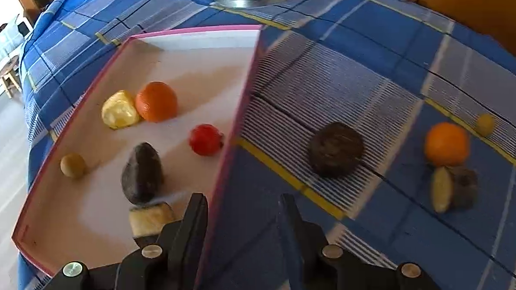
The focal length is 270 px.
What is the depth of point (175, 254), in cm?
7.5
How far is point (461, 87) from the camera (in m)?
0.22
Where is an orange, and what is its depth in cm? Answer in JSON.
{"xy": [156, 101], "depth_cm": 23.6}
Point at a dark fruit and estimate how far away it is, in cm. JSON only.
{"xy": [335, 150], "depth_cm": 18.5}
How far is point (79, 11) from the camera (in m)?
0.60
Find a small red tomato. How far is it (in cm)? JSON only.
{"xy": [204, 138], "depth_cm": 21.0}
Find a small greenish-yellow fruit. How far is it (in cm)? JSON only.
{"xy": [74, 166], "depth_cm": 22.2}
